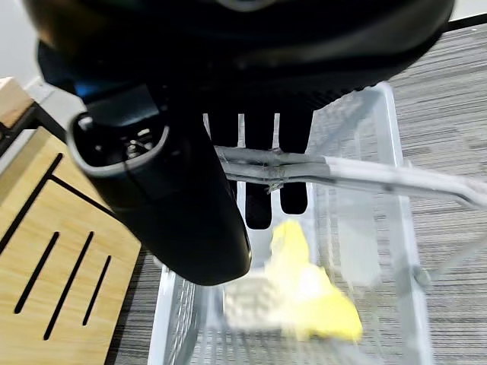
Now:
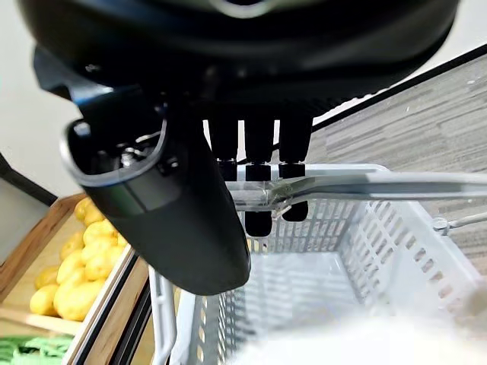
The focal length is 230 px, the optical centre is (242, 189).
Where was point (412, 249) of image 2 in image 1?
hidden
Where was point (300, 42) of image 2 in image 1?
on the gripper
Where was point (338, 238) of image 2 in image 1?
hidden
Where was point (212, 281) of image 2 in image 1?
on the gripper
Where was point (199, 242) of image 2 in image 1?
on the gripper
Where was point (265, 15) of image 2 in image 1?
on the gripper
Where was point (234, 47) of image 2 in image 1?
on the gripper
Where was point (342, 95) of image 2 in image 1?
on the gripper
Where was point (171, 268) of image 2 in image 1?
on the gripper
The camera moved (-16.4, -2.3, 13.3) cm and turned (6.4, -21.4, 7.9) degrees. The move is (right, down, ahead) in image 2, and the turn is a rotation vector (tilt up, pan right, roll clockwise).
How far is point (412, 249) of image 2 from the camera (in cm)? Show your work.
Match in image 1: hidden, so can't triangulate
Depth ≈ 25.2 cm
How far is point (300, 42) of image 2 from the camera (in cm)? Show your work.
Match in image 1: it moves with the camera, so can't triangulate
Depth ≈ 5.0 cm
